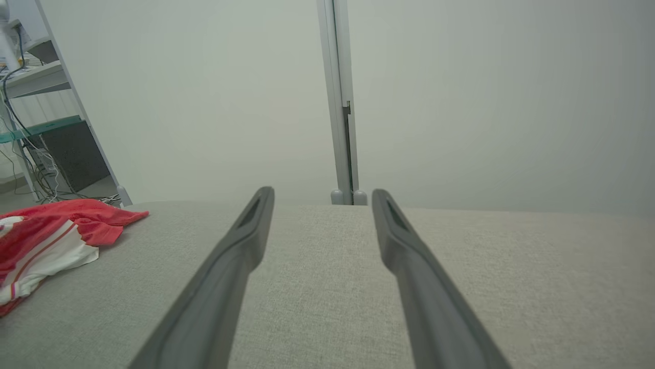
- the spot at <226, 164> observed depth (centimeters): 85
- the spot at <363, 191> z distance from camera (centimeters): 75
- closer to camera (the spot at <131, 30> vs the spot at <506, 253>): spot at <506, 253>
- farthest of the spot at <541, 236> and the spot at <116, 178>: spot at <116, 178>
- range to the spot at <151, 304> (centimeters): 28
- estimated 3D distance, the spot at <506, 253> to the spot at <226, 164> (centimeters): 80
